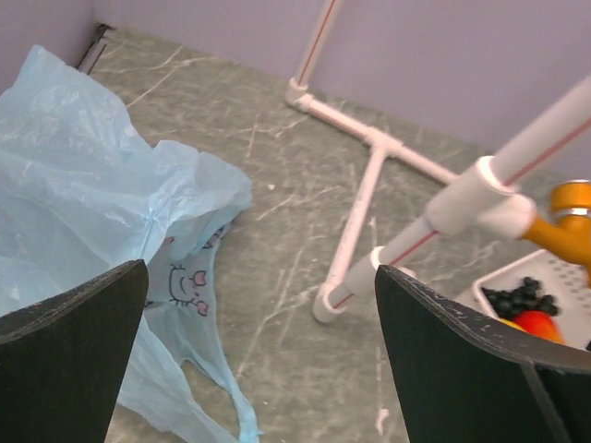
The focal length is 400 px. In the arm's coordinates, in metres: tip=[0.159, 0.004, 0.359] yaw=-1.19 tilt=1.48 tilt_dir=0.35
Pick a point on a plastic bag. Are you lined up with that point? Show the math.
Plastic bag: at (20, 217)
Going straight down, the gripper lands at: (182, 389)
Offset right in the picture ≈ -0.154 m
Offset up in the picture ≈ 0.119 m
Picture right, in the arm's axes = (cos(yaw), sin(yaw)) = (cos(-1.19), sin(-1.19)) = (0.372, -0.928)
Picture up, in the arm's axes = (-sin(yaw), cos(yaw)) = (0.928, 0.372)
Move = offset right × picture right + offset up × picture up = -0.154 × (0.372, -0.928) + 0.119 × (0.928, 0.372) = (0.053, 0.187) m
Goal = tip + move = (0.159, 0.004) + (0.053, 0.187) = (0.212, 0.191) m
Length of the move = √(0.053² + 0.187²) = 0.194 m
Lined up (within 0.02 m)? 0.194 ≥ 0.02, so no
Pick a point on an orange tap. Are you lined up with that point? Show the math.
Orange tap: at (578, 198)
Going straight down, the gripper lands at: (182, 389)
Offset right in the picture ≈ 0.273 m
Offset up in the picture ≈ 0.125 m
Picture right, in the arm's axes = (cos(yaw), sin(yaw)) = (cos(-1.19), sin(-1.19)) = (0.372, -0.928)
Picture up, in the arm's axes = (-sin(yaw), cos(yaw)) = (0.928, 0.372)
Move = offset right × picture right + offset up × picture up = 0.273 × (0.372, -0.928) + 0.125 × (0.928, 0.372) = (0.218, -0.207) m
Goal = tip + move = (0.159, 0.004) + (0.218, -0.207) = (0.377, -0.203) m
Length of the move = √(0.218² + (-0.207)²) = 0.301 m
Lined up (within 0.02 m)? 0.301 ≥ 0.02, so no
